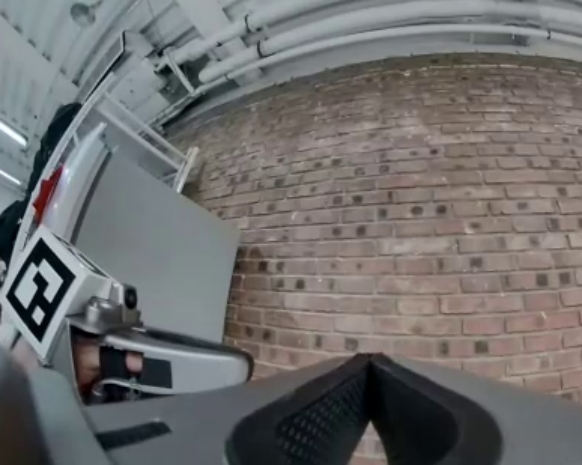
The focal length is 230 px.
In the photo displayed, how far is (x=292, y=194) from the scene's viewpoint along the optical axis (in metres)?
0.912

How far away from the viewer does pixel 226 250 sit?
80.9 centimetres

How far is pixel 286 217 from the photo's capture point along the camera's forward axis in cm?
88.3

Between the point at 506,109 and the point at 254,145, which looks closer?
the point at 506,109

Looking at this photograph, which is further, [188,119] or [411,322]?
[188,119]

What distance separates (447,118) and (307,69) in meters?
0.952

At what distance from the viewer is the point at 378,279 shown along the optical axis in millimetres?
621

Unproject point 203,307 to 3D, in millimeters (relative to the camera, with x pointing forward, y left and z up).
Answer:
(706, 277, -225)

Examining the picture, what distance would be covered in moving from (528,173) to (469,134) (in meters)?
0.261

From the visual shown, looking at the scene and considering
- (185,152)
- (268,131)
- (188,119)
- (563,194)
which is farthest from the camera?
(188,119)

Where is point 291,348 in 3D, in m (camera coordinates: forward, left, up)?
(0.687, 0.015, -0.365)

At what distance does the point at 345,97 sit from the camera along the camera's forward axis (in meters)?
1.005

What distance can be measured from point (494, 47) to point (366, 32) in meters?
0.711

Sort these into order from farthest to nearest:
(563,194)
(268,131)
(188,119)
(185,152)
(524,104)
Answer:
(188,119) > (185,152) > (268,131) > (524,104) > (563,194)

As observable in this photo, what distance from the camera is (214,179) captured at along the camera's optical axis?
1.232 metres

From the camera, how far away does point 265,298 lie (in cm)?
80.1

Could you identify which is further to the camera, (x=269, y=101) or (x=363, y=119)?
(x=269, y=101)

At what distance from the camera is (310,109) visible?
108.5 centimetres

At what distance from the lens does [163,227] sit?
24.18 inches

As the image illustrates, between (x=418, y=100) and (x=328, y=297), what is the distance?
88.9 cm

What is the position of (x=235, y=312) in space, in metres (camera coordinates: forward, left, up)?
(0.850, 0.216, -0.291)

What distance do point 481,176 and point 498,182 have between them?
59 mm

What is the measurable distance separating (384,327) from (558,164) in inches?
32.73
